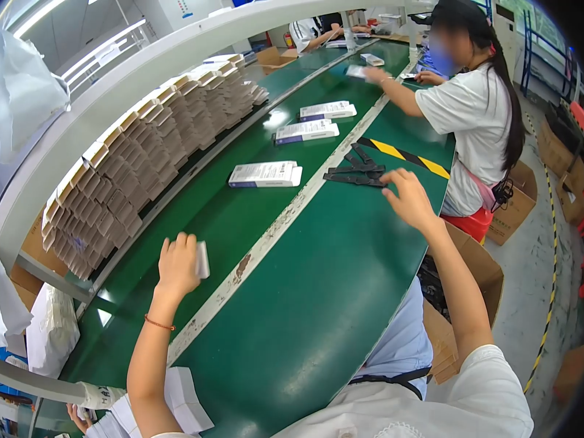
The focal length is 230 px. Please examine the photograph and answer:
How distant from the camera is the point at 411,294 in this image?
587mm

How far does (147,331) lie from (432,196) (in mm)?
646

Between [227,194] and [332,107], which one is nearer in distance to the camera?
[227,194]

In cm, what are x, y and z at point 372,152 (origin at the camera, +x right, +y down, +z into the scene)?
(23.1, -18.7, 59.1)

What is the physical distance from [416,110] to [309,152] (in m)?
0.382

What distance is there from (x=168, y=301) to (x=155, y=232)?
481 mm

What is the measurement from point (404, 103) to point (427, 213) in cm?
46.0

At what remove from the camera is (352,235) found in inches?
19.48

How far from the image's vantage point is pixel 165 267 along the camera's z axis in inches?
12.83

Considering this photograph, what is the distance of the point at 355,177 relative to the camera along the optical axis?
21.91 inches

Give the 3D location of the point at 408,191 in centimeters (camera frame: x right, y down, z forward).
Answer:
(19.5, -4.7, 33.6)

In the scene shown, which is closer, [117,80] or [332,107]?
[117,80]

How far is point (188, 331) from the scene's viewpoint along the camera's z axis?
416 mm

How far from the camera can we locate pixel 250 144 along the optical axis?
0.785 meters

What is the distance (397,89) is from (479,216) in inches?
25.81

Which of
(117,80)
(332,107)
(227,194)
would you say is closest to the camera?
(117,80)

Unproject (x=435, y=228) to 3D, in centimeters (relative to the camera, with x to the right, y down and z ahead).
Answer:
(23.1, 1.4, 30.6)

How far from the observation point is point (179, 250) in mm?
358

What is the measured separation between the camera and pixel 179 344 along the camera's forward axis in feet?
1.311

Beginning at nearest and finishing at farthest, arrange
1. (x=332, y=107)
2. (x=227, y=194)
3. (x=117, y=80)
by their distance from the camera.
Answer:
(x=117, y=80), (x=227, y=194), (x=332, y=107)

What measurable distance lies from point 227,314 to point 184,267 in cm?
18.4

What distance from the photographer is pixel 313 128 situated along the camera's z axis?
70.0 centimetres
